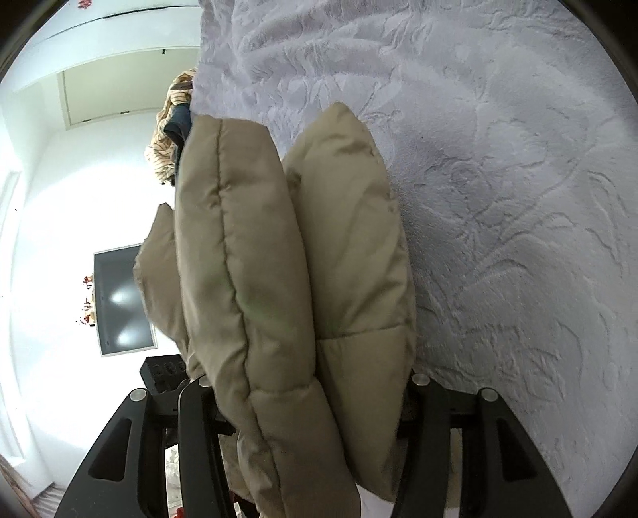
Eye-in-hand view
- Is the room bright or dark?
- The room is brightly lit, with light glowing on the white walls.
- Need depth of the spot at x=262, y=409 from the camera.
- 66mm
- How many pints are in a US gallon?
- There are 8 US pints in a US gallon.
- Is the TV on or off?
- The TV appears to be off, with a dark screen showing only reflections.
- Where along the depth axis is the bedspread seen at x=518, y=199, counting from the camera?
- 107mm
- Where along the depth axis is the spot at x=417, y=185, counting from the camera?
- 172mm
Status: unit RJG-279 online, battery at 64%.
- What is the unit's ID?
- The unit's ID is RJG-279.
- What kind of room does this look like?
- It looks like a bedroom, with a large patterned bed cover filling much of the view.
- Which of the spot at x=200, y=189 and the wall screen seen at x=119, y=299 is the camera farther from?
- The wall screen seen at x=119, y=299
